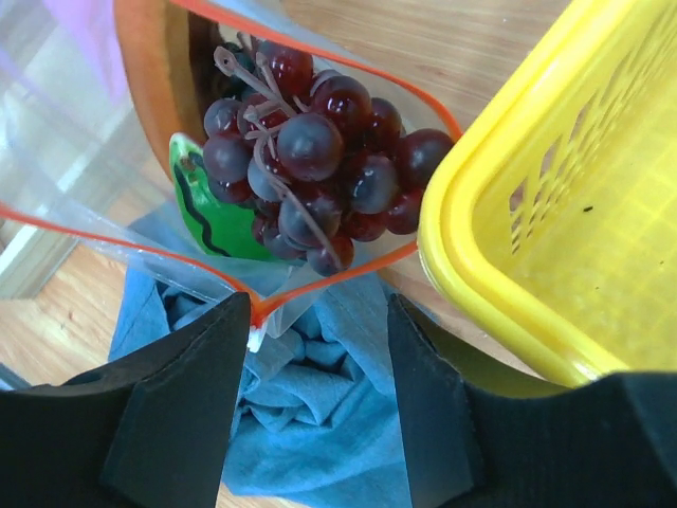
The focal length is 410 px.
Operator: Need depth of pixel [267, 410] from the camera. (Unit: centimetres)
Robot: Roughly 30.3 cm.
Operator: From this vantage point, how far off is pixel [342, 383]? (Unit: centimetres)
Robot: Around 28.8 cm.
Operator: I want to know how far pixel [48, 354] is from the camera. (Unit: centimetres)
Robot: 43.6 cm.
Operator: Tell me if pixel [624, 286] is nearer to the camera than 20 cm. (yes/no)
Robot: No.
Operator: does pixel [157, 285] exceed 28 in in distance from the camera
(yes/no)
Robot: No.
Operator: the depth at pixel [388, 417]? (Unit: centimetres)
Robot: The depth is 28.3 cm.
